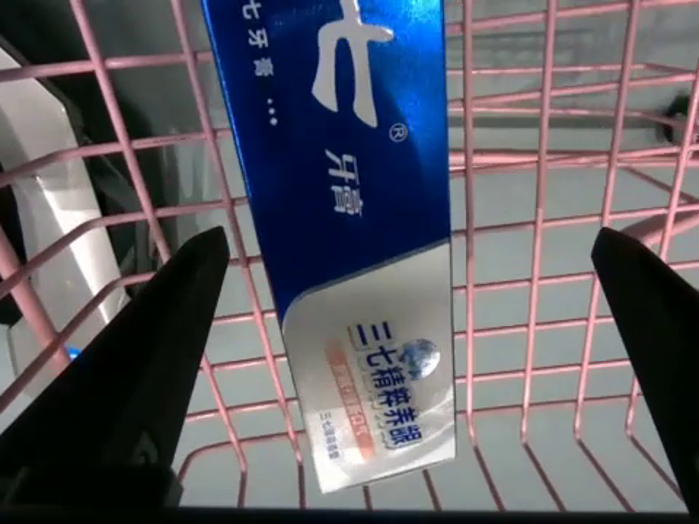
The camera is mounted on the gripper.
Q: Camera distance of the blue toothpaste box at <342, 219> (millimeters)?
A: ~92 mm
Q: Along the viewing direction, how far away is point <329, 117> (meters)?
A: ~0.083 m
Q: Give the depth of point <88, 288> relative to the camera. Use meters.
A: ~0.635 m
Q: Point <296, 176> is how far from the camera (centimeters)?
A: ~8.7 cm
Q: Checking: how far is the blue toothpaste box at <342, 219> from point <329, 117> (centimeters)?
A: ~1.9 cm
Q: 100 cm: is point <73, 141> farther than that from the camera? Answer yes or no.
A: no
